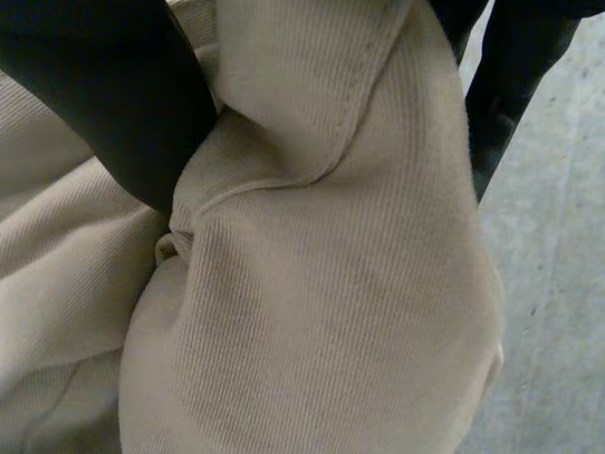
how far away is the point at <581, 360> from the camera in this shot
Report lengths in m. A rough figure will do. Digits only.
0.76
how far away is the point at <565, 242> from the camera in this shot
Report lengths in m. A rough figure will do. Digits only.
0.71
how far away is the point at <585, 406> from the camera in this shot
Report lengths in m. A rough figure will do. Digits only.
0.78
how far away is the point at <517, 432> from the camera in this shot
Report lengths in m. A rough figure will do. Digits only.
0.71
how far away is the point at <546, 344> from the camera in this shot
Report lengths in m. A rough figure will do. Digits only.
0.72
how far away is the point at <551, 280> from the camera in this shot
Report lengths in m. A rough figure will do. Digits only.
0.71
